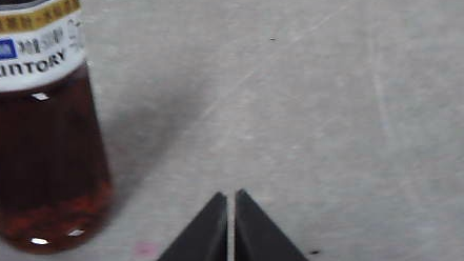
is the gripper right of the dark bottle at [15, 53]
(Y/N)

Y

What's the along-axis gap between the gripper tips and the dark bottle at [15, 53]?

Approximately 72 millimetres

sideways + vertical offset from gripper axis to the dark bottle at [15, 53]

Left by 82 millimetres / up by 20 millimetres

